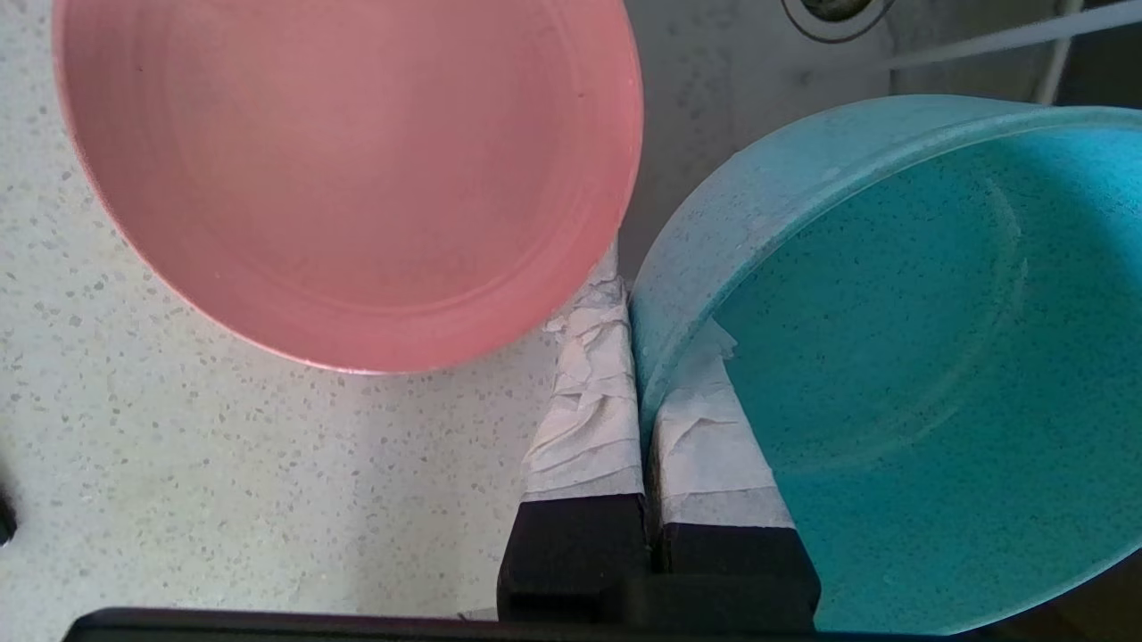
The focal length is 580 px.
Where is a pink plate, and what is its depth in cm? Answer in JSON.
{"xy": [348, 179], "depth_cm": 23.8}
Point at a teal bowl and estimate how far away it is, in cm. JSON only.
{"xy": [892, 357], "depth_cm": 17.0}
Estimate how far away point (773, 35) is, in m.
0.48
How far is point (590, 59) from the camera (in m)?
0.23
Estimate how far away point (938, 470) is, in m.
0.17
